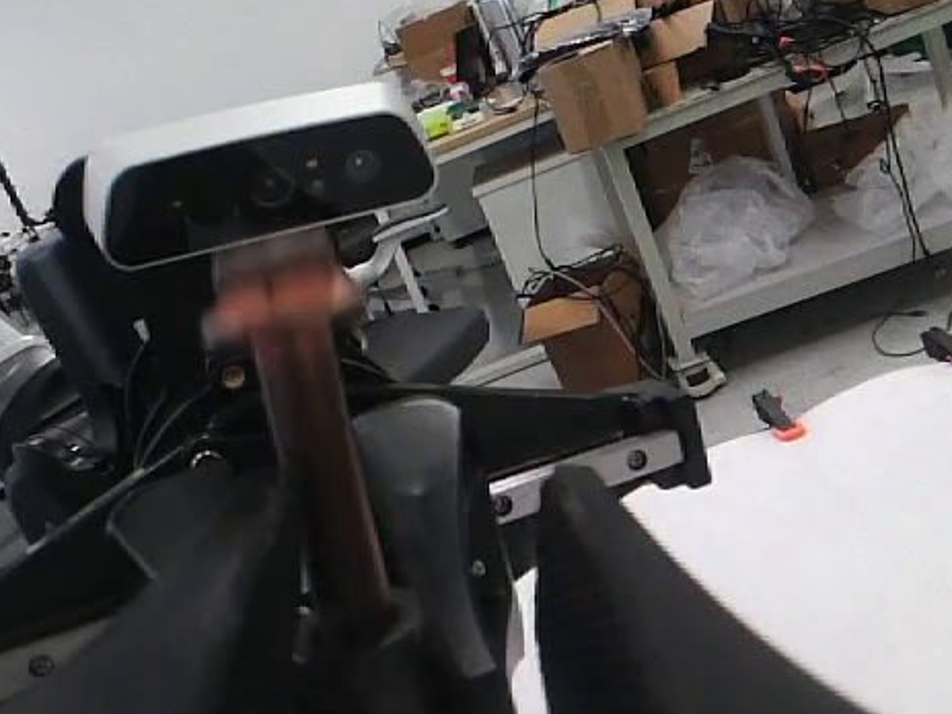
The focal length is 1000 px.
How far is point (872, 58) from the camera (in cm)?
219.8
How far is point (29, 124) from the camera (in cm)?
356.8
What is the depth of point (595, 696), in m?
0.081
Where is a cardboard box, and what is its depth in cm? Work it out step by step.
Location: (593, 87)
Endpoints: (554, 110), (642, 80)
Apparent size = sqrt((642 - 554)^2 + (110 - 80)^2) = 93 px
Real size ≈ 18.5 cm
Depth = focal length * real size / apparent size = 1000 * 18.5 / 93 = 198.9 cm
